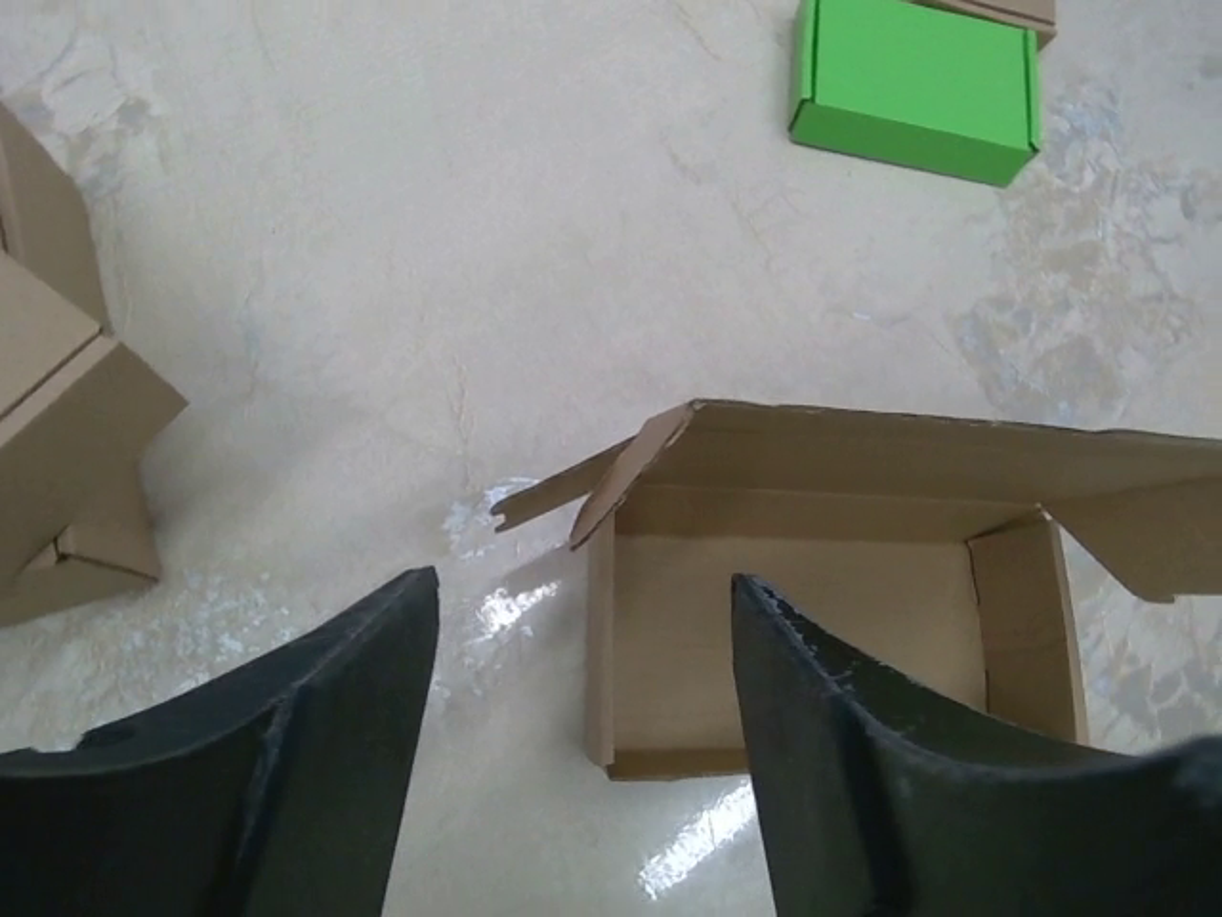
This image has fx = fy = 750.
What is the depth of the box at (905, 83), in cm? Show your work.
Physical span ≈ 13.4 cm
Edge pixels: (793, 60), (1038, 112)
Span in the image = √((1038 − 793)² + (112 − 60)²) = 250 px
Depth = focal length × physical span / span in the image = 750 × 13.4 / 250 = 40.2 cm
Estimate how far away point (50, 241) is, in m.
0.28
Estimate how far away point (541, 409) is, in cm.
33.1
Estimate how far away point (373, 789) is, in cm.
10.6
